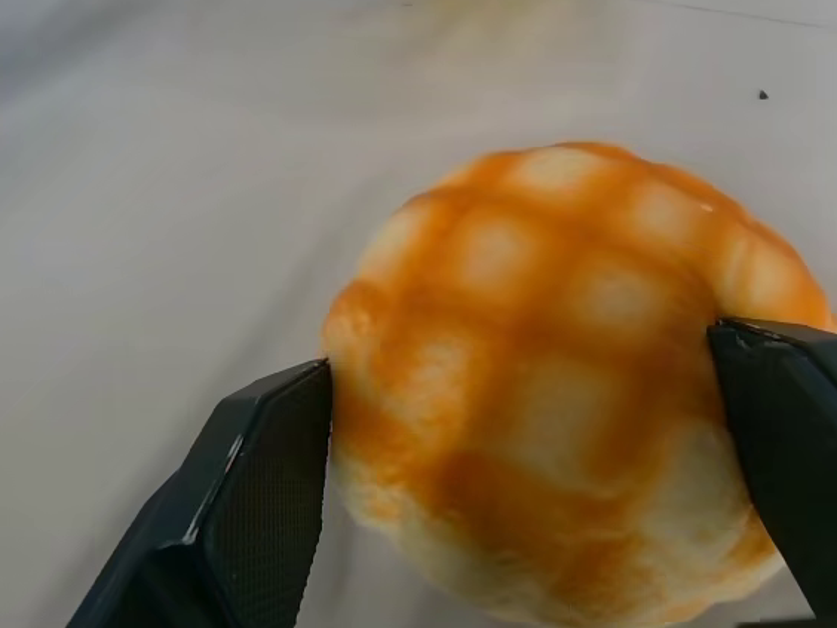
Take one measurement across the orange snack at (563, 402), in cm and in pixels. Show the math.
Physical size ≈ 7.9 cm
Opposite edges: (510, 619), (625, 150)
Size in pixels = √((625 − 510)² + (619 − 150)²) = 483 px
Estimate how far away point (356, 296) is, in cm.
9.9
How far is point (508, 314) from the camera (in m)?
0.084
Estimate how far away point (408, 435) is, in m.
0.084
